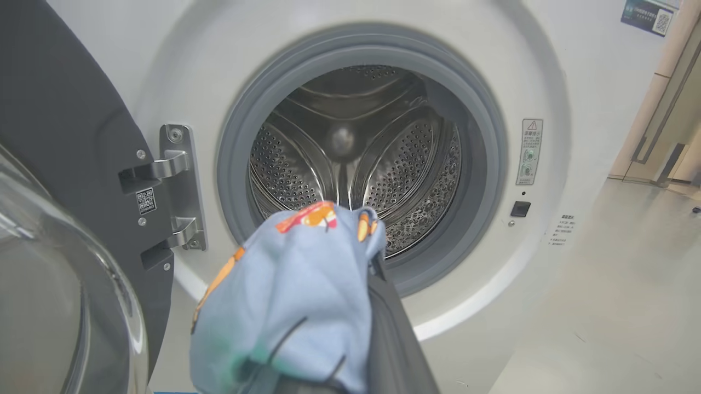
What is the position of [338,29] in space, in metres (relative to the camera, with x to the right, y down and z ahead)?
(-0.009, -0.127, 0.215)

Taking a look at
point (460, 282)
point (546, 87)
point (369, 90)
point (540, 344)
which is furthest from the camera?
point (540, 344)

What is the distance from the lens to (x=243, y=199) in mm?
273

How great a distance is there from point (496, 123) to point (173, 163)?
310mm

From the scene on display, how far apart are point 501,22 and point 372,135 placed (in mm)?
335

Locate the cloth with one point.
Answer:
(295,295)

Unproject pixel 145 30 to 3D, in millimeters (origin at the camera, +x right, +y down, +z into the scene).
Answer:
(-142, -109, 182)

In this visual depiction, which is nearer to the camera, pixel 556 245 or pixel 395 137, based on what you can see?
pixel 556 245

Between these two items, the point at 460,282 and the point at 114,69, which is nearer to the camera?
the point at 114,69

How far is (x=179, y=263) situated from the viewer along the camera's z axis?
0.948ft

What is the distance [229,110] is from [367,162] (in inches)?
14.80

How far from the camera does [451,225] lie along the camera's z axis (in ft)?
1.21

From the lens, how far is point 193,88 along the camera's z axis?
0.22m

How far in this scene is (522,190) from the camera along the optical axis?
318 mm

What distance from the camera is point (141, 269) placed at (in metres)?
0.21

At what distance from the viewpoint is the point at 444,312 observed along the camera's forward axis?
387 millimetres

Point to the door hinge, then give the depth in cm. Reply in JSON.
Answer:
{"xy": [181, 185], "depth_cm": 25.5}

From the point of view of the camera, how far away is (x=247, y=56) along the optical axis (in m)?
0.21

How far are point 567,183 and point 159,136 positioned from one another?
424 mm
